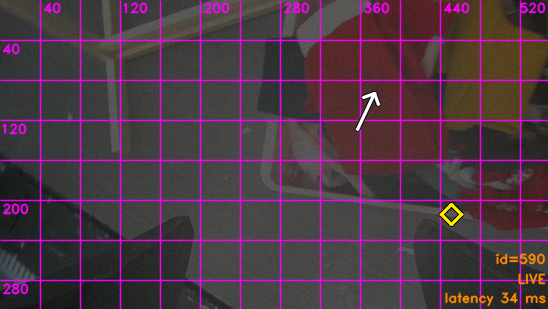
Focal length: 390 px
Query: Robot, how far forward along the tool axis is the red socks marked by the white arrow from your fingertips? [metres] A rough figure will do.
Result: About 0.15 m.
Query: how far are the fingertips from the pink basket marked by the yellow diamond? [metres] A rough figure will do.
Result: About 0.21 m.
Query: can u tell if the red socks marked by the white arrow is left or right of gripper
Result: Right.
